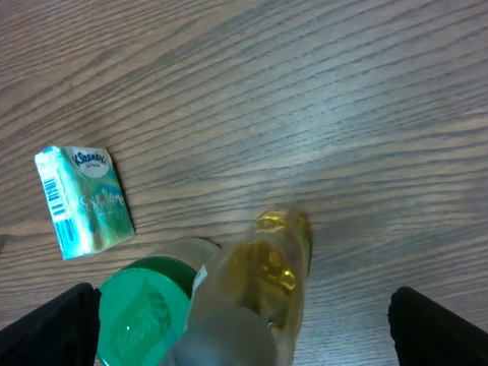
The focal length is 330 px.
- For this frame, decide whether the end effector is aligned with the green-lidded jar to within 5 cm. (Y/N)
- N
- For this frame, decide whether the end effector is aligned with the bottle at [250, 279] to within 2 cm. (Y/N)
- Y
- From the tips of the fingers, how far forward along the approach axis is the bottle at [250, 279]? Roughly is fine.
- 2 cm in the pointing direction.
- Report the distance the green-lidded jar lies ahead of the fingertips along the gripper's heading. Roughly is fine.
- Approx. 6 cm.
